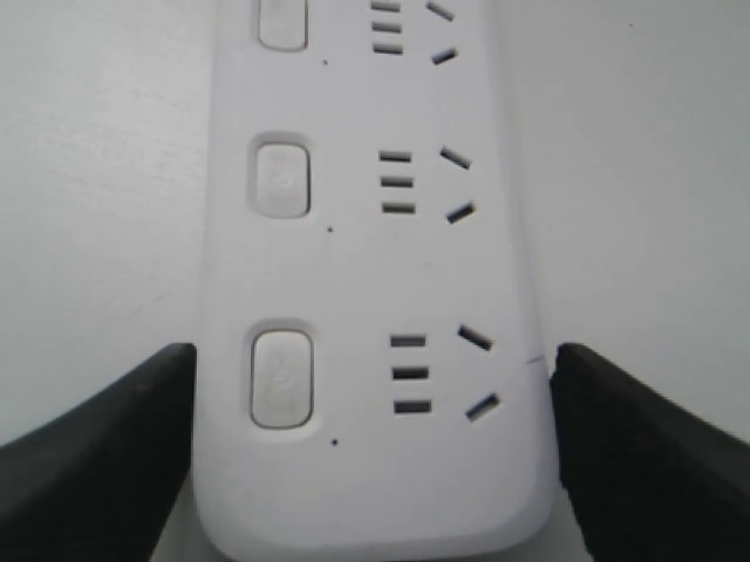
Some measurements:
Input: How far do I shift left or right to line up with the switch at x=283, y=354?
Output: To line the gripper up with the switch at x=283, y=354, it needs to move 1.8 cm left.
